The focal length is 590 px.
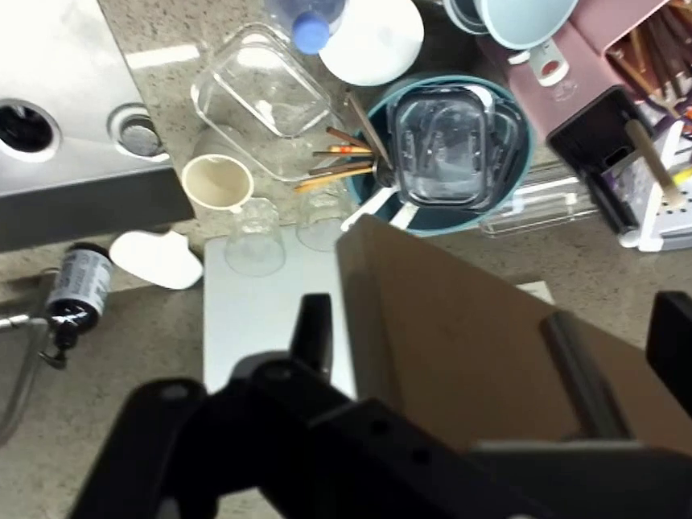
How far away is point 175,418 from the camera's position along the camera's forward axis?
0.10m

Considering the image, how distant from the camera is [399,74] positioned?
739 mm

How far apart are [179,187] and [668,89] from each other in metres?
0.74

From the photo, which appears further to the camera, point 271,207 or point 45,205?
point 45,205

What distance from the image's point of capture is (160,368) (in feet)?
3.00

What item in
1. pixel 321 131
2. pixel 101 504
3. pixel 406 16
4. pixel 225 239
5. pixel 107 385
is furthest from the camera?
pixel 225 239

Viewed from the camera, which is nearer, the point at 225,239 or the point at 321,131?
the point at 321,131

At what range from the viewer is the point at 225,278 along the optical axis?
930mm

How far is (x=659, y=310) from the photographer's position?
0.15m

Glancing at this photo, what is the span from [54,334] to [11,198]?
32.4 cm

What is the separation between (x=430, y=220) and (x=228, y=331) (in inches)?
13.28

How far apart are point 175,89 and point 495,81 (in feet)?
1.37

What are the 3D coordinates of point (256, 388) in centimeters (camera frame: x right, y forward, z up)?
(-1.7, 11.2, -2.4)

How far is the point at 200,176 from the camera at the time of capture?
0.80m

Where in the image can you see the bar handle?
(586, 378)

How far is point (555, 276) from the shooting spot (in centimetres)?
91.2

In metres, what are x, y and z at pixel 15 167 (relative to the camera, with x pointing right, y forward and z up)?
(-0.555, 1.036, 0.155)

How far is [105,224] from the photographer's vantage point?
97.5 centimetres
